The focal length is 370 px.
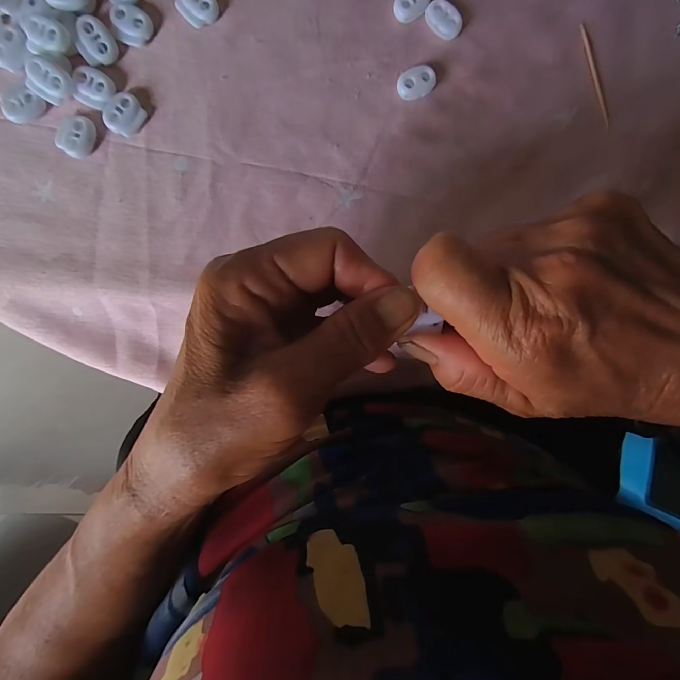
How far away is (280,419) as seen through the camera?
11.3 cm

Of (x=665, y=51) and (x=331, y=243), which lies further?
(x=665, y=51)

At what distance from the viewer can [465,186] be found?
0.217 m

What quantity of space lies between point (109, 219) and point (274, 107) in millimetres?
115

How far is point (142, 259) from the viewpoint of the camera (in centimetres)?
21.3

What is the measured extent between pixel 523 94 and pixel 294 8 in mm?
140

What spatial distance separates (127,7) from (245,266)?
0.186 m

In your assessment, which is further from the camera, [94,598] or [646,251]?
[94,598]

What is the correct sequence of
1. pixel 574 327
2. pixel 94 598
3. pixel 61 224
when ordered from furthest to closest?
pixel 61 224 → pixel 94 598 → pixel 574 327

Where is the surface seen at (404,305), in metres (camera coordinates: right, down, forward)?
(0.024, -0.013, 0.136)

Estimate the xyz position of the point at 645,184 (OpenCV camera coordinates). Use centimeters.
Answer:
(18.4, -9.4, 22.1)

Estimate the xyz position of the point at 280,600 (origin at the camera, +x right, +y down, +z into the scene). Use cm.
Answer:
(-2.2, 9.7, 13.6)

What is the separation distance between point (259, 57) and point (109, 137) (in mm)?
97

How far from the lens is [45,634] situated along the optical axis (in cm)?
17.3

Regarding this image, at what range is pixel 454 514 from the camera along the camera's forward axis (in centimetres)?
16.8

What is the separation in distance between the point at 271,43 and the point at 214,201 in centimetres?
9.4

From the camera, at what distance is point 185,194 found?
0.695 ft

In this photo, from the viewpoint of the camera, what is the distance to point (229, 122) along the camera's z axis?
0.686 ft

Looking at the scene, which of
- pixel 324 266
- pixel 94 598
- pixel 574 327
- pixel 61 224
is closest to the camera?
pixel 574 327

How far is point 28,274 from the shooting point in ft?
0.683

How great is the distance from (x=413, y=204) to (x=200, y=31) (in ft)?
0.499

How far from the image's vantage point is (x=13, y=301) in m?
0.218

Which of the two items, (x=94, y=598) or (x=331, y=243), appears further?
(x=94, y=598)
